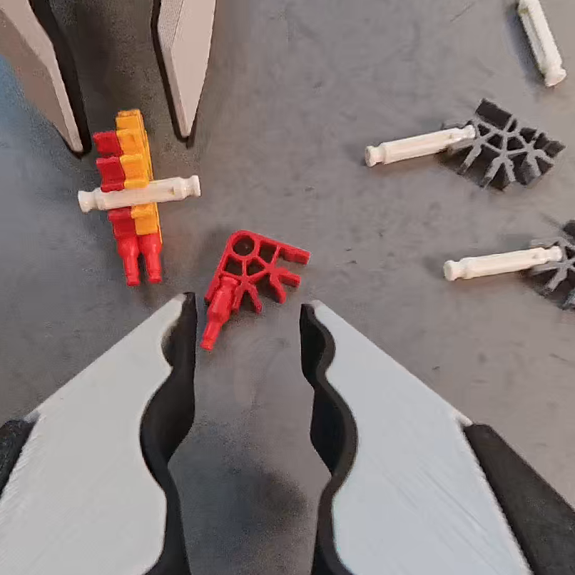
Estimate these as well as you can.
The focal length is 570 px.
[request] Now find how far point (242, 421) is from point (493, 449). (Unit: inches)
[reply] 3.3
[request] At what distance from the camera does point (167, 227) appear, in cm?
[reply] 17.6
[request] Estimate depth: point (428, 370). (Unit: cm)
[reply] 16.7
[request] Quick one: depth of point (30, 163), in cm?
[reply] 17.9
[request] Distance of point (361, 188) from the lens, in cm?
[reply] 18.5
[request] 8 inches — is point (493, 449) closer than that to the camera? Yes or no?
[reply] yes
